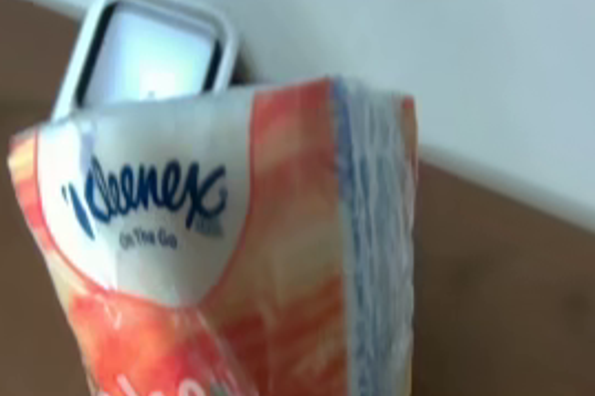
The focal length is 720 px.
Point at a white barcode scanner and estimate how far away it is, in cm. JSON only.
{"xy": [147, 58], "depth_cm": 41.0}
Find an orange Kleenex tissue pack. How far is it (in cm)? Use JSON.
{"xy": [217, 304], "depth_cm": 8.6}
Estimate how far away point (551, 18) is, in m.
0.428
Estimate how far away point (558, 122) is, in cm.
49.7
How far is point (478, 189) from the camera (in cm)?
55.7
